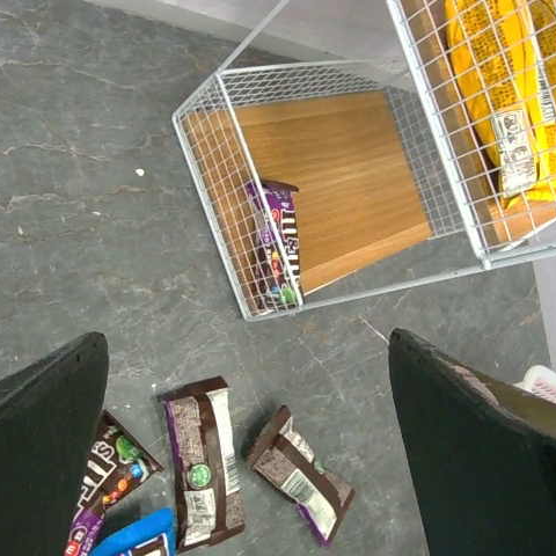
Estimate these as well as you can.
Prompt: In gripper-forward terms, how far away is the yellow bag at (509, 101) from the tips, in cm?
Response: Roughly 14.7 cm.

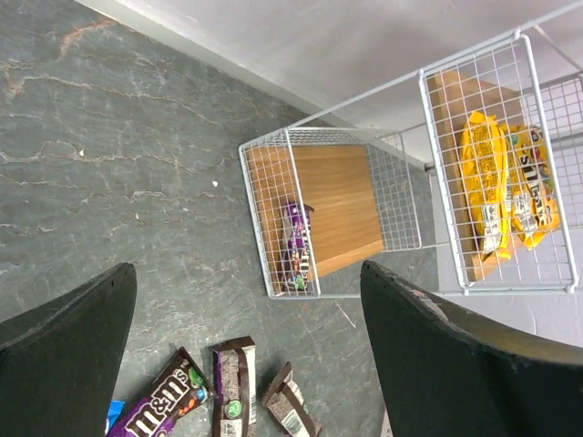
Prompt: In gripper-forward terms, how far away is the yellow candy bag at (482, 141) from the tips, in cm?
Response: Roughly 16.7 cm.

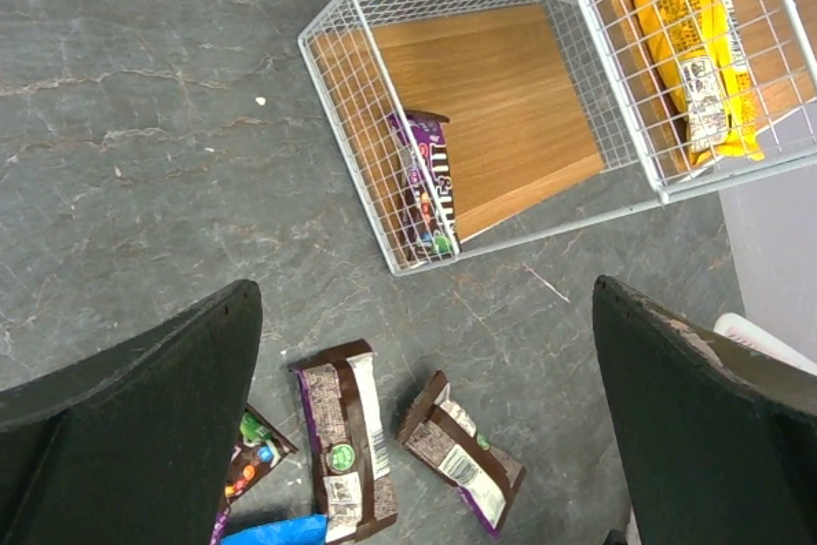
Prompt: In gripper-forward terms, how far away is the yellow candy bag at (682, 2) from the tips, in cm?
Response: Roughly 16.4 cm.

